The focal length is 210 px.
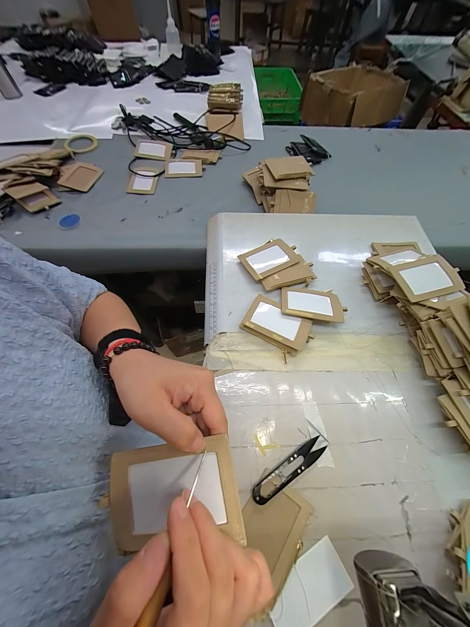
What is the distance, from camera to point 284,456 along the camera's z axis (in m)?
0.31

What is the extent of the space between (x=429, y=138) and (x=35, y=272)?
1.24 meters

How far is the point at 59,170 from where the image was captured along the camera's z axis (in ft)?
1.90

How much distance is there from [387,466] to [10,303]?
0.49m

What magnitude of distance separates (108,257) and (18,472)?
45.6 cm

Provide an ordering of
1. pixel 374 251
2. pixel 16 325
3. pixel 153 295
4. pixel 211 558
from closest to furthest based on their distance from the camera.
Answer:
pixel 211 558 → pixel 16 325 → pixel 374 251 → pixel 153 295

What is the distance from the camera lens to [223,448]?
17.4 centimetres

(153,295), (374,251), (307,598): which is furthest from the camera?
(153,295)

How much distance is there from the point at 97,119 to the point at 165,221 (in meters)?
0.69

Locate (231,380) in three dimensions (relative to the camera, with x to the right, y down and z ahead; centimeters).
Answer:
(-0.6, 11.1, 35.3)

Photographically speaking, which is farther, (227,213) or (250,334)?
(227,213)

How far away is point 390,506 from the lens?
0.930 ft

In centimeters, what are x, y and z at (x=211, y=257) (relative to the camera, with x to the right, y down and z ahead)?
(-5.1, -12.4, 47.1)

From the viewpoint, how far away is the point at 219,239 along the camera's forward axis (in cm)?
49.0

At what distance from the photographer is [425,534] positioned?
272 millimetres

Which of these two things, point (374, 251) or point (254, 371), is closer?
point (254, 371)

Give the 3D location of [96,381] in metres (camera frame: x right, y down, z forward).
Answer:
(-0.155, 0.076, 0.239)

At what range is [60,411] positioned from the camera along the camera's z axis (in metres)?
0.20

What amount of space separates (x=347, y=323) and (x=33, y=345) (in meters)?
0.45

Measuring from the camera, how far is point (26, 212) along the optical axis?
1.663ft

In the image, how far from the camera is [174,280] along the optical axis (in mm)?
757

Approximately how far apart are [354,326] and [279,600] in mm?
383

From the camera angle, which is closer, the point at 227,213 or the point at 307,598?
the point at 307,598
